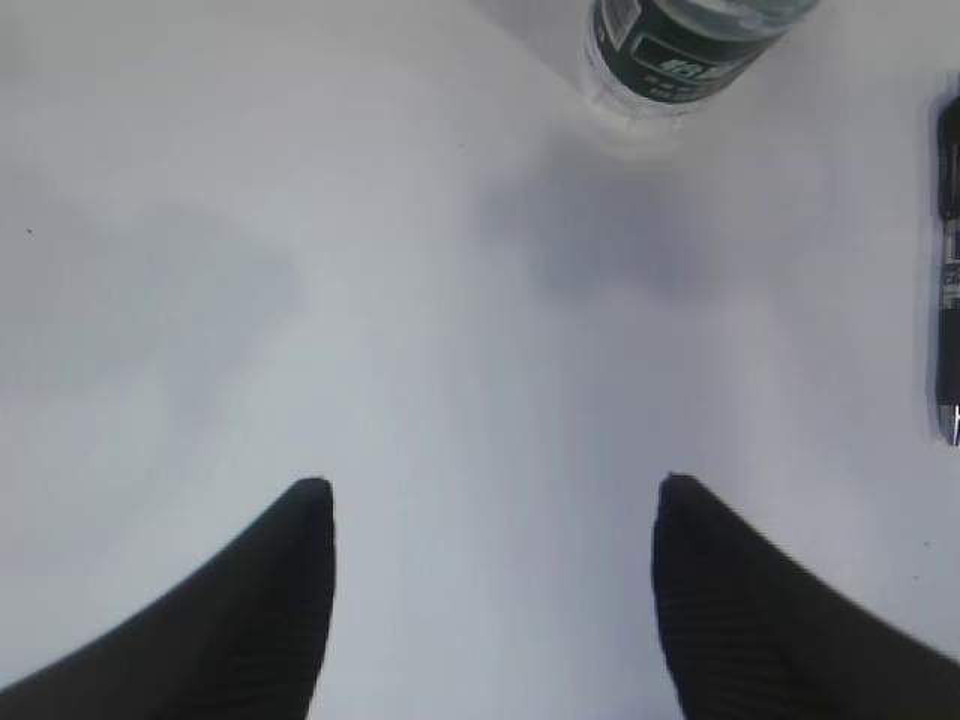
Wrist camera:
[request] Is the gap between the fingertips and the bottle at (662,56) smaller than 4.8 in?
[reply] no
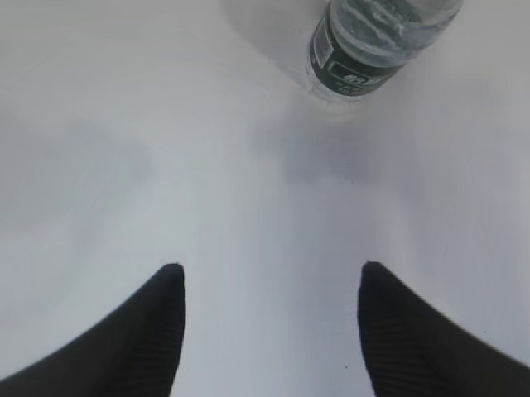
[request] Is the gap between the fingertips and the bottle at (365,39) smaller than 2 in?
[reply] no
